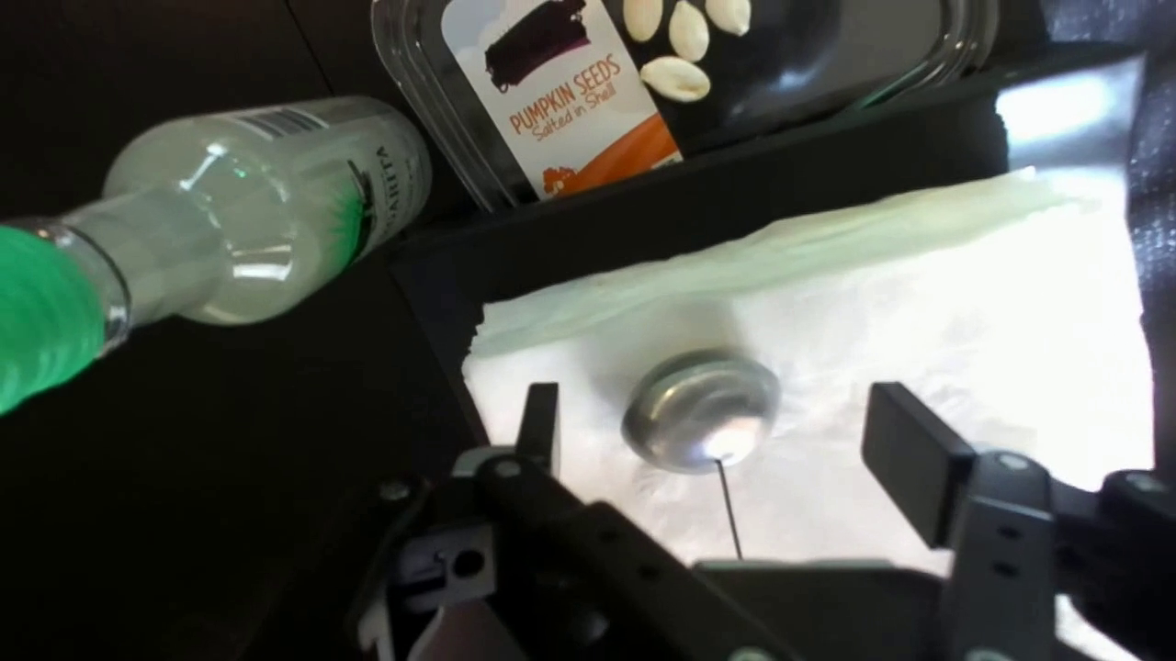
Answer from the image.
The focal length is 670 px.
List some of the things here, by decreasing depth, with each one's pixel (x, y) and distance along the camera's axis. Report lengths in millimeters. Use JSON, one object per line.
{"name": "clear plastic container", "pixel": [798, 61], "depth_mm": 217}
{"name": "black tray", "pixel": [955, 133], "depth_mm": 190}
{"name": "white paper towel", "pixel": [1010, 305], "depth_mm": 164}

